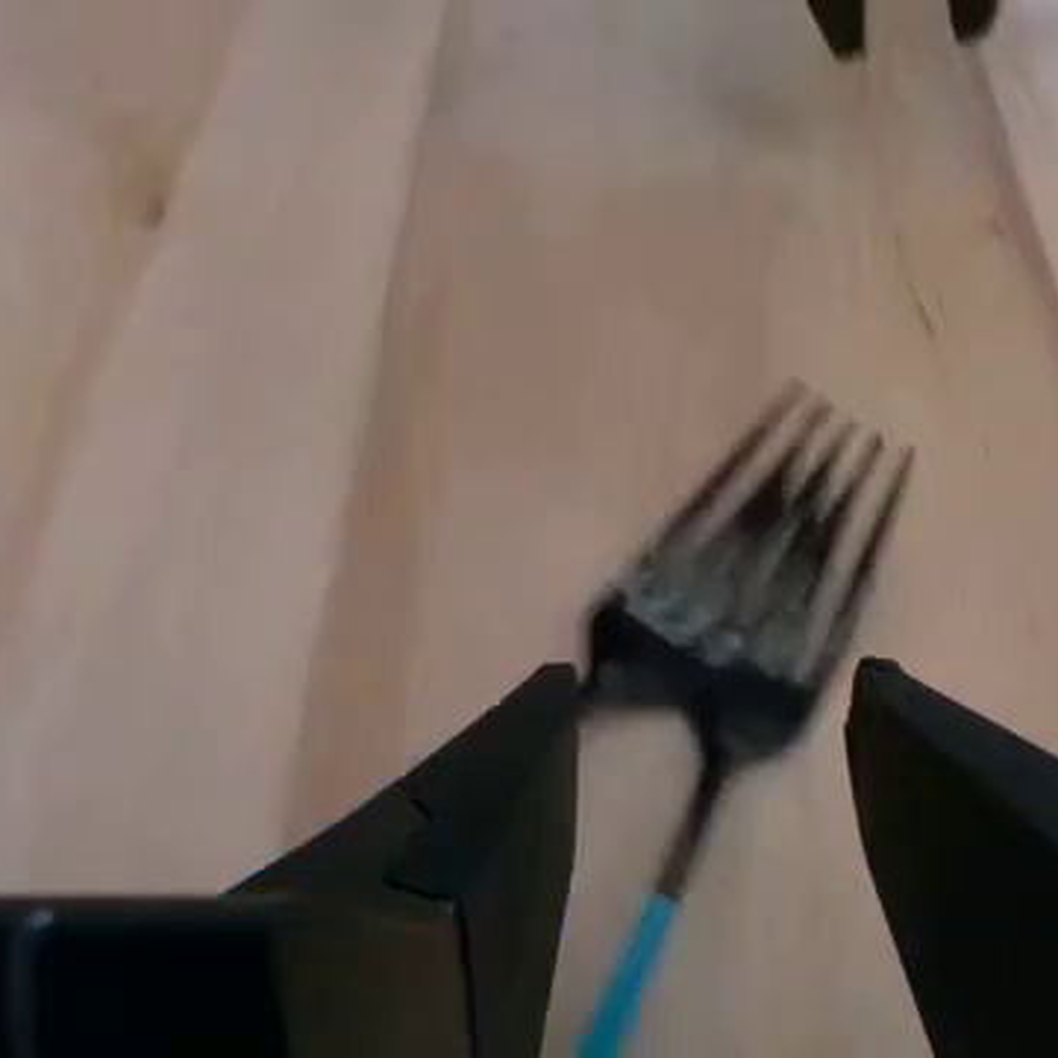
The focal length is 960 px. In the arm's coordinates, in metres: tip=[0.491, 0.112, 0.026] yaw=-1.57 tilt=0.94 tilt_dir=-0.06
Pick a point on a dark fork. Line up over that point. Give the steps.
Dark fork: pixel (721, 621)
Going straight down, the gripper lands at: (688, 791)
Gap right in the image: about 0.005 m
Gap up in the image: about 0.027 m
Image right, in the arm's axes = (cos(yaw), sin(yaw)) = (cos(-1.57), sin(-1.57)) = (0.001, -1.000)
Image up, in the arm's axes = (-sin(yaw), cos(yaw)) = (1.000, 0.001)
Move = gap right * image right + gap up * image up = 0.005 * (0.001, -1.000) + 0.027 * (1.000, 0.001) = (0.027, -0.005) m
Goal = tip + move = (0.491, 0.112) + (0.027, -0.005) = (0.518, 0.107) m
Distance to move = sqrt(0.027^2 + (-0.005)^2) = 0.027 m
Lined up before moving (within 0.02 m)? 0.027 >= 0.02, so no
